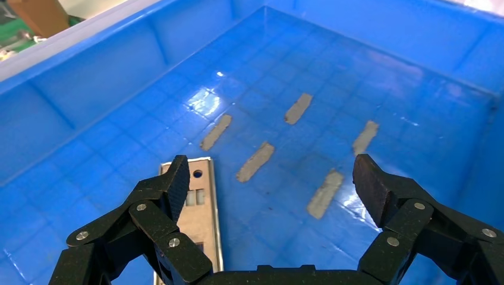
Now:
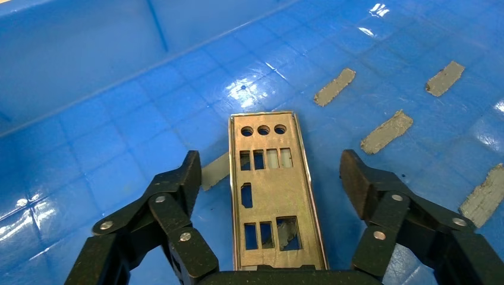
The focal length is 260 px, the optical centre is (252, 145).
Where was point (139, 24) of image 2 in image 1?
[39, 115]
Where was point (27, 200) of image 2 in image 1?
out of view
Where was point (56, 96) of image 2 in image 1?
out of view
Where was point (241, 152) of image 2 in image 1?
hidden
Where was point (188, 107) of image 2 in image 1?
[97, 175]
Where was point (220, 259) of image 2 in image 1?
out of view
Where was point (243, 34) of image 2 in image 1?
[141, 98]
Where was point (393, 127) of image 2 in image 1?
[260, 157]
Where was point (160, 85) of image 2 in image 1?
[71, 160]
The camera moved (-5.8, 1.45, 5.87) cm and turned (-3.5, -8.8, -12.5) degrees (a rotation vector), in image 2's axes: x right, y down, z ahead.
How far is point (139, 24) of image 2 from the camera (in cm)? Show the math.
In image 1: (39, 115)
Lens distortion: small
With the camera's turn undone = (39, 115) rotated by (3.5, 8.8, 12.5) degrees = (108, 65)
Shift in y = 65 - 24 = 41 px
Pixels from centre = 65 - 145 = -80 px
Depth = (focal length * move down - pixels from centre * move ahead) / shift = (260 * 1.45 - (-80) * 5.87) / 41 = (377 - (-469.6)) / 41 = 846.6 / 41 = 20.6 cm
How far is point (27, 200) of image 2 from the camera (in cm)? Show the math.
In image 1: out of view, so can't triangulate
Estimated depth ≈ 16.7 cm
